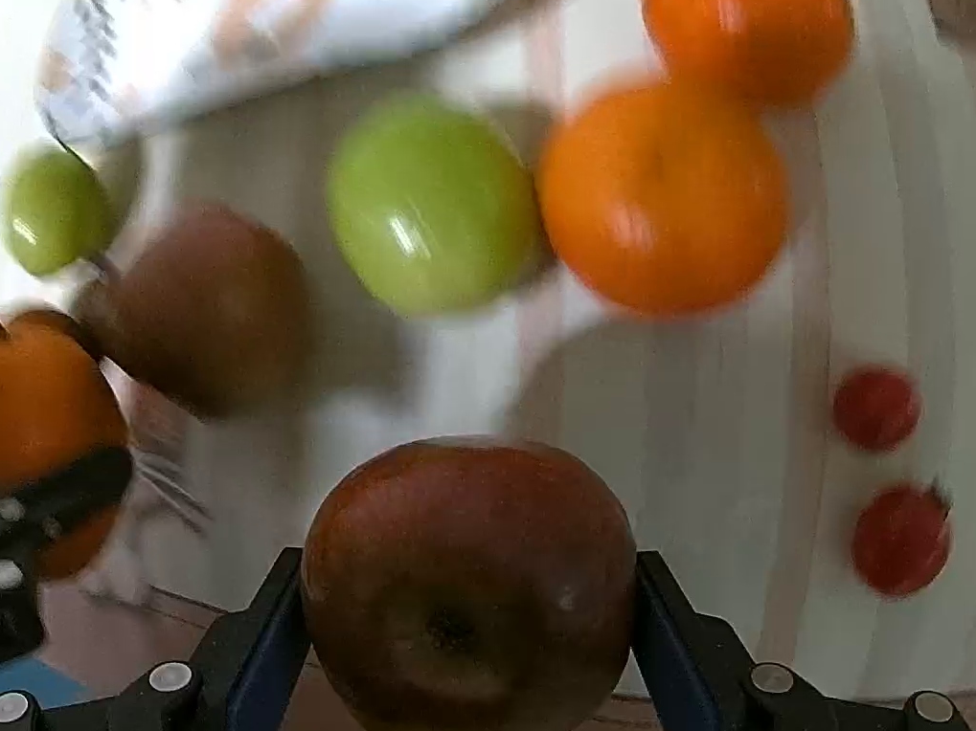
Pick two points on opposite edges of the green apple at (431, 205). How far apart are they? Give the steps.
Real span ~ 4.8 cm
Endpoints: (349, 265), (510, 148)
Apparent span = sqrt((510 - 349)**2 + (265 - 148)**2) = 199 px
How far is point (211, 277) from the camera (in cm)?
14.9
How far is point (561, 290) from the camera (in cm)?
15.9
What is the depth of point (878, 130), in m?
0.128
